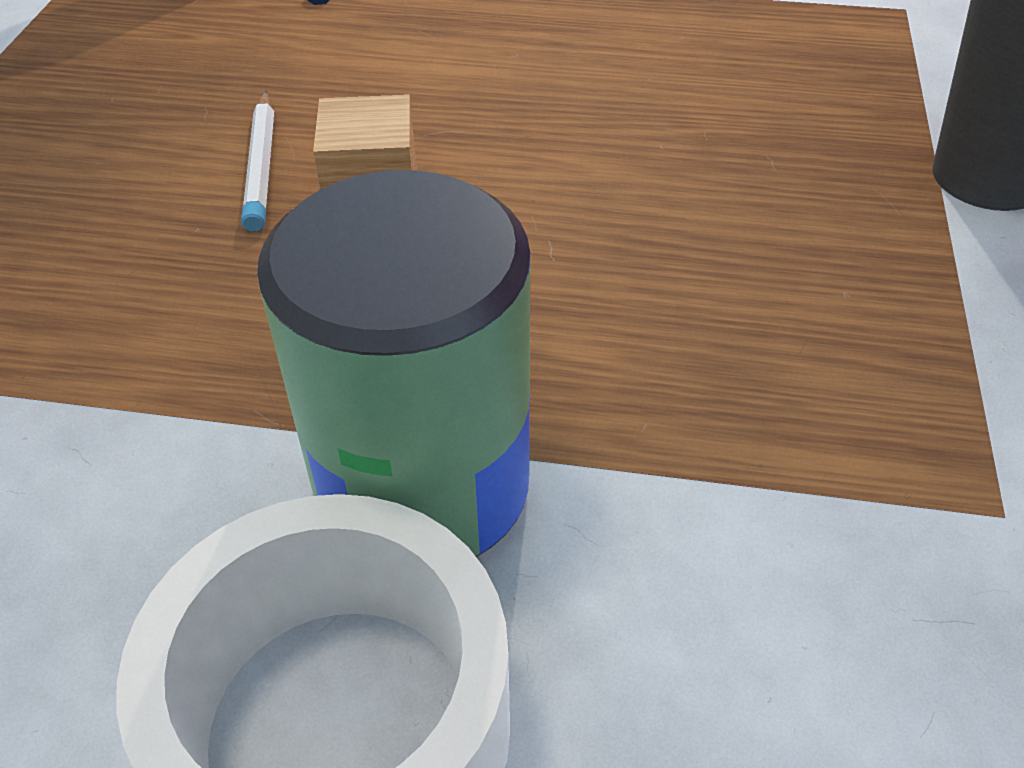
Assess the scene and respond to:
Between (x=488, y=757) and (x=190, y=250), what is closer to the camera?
(x=488, y=757)

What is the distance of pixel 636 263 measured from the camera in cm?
43.5

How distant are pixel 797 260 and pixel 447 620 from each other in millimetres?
234

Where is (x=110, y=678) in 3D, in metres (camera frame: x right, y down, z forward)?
(-0.122, 0.089, 0.310)

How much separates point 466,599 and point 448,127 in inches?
11.65

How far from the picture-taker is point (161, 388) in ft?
1.28

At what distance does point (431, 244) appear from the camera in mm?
275

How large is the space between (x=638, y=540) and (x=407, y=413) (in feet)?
0.36

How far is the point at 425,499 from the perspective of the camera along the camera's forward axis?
0.30 meters

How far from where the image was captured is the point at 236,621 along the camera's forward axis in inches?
11.73

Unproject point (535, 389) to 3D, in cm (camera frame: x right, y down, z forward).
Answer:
(0.9, 0.2, 38.7)

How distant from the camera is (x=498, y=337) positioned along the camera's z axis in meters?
0.27

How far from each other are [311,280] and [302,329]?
15mm

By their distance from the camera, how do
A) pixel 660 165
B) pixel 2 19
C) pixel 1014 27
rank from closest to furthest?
pixel 1014 27 < pixel 660 165 < pixel 2 19

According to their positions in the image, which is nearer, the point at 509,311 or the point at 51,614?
the point at 509,311

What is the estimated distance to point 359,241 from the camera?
0.905 ft

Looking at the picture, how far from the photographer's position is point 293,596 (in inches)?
12.17
